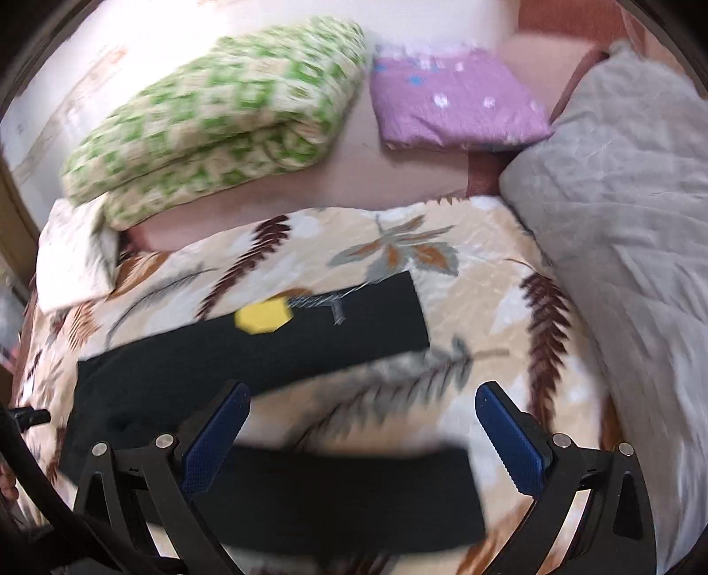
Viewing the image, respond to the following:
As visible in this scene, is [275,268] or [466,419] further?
[275,268]

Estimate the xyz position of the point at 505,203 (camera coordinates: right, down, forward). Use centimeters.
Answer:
(22.9, -16.0, 36.4)

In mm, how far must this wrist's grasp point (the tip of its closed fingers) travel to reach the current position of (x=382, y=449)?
110

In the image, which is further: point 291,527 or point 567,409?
point 567,409

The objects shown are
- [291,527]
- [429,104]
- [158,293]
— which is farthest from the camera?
[158,293]

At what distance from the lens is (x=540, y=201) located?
0.891 ft

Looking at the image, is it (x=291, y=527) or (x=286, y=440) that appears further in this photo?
(x=286, y=440)

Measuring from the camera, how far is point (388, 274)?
0.320 m

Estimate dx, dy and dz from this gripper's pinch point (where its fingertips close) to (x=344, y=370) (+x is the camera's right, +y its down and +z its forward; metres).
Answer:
(-0.016, 0.026, 0.120)

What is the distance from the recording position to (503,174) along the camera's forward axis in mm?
340

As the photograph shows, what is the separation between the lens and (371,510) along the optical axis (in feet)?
0.521

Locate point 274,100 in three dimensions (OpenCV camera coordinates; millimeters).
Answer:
(-87, -204, 206)

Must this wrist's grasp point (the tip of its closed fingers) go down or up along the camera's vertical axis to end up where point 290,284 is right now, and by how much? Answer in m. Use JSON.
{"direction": "up", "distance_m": 0.062}

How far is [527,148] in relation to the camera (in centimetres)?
28.6

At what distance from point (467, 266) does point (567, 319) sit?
0.455ft

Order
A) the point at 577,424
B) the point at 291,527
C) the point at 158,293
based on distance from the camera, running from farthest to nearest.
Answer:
the point at 158,293
the point at 577,424
the point at 291,527

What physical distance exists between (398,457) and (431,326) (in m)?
0.131

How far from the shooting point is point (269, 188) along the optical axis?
1.258 feet

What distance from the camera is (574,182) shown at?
0.218m

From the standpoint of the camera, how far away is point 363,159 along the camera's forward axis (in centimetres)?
36.2

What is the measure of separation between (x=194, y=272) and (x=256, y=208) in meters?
0.145

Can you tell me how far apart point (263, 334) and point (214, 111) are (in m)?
0.255

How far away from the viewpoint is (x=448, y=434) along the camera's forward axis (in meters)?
0.200

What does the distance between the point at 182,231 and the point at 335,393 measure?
424 millimetres

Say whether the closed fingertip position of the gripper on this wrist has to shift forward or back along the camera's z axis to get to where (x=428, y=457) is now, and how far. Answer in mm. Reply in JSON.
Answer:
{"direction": "forward", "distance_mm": 55}

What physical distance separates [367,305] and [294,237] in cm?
18.3

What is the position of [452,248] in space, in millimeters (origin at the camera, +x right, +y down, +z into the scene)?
(118, -72, 332)
